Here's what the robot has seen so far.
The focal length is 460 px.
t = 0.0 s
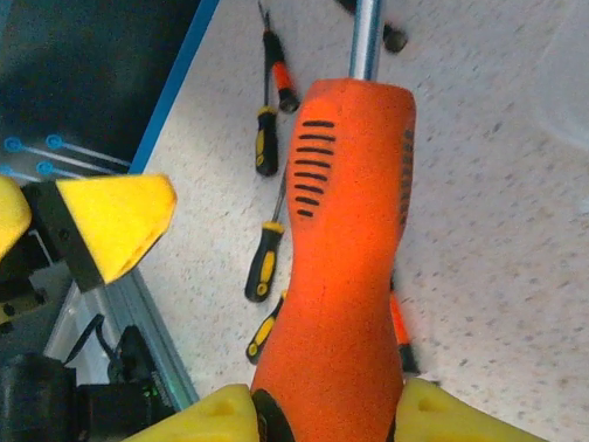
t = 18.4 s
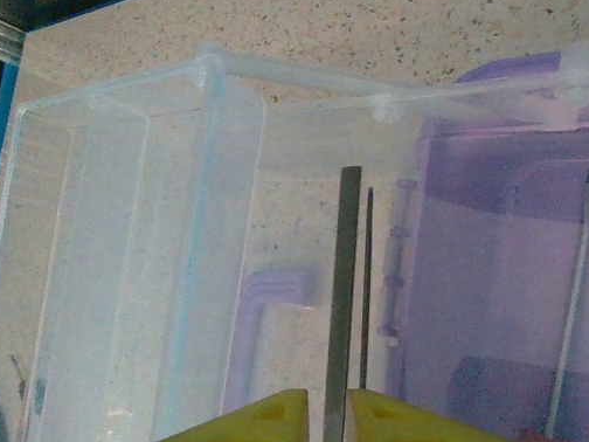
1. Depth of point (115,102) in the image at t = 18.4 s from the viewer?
6.1 inches
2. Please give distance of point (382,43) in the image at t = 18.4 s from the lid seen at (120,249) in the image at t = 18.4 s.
6.7 inches
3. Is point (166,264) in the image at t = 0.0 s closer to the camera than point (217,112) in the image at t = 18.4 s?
No
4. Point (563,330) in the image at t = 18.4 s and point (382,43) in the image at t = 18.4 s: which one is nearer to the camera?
Point (563,330) in the image at t = 18.4 s
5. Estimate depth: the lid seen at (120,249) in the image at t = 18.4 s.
6.2 inches
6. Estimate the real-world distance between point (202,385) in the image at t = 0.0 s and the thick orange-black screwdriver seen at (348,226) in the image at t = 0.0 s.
14.0 inches
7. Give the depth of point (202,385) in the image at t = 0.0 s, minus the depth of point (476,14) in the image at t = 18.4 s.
7.0 inches
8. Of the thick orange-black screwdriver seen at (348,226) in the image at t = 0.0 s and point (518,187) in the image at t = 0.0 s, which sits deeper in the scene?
Point (518,187) in the image at t = 0.0 s
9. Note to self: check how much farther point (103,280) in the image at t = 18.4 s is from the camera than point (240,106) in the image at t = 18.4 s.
1.4 inches
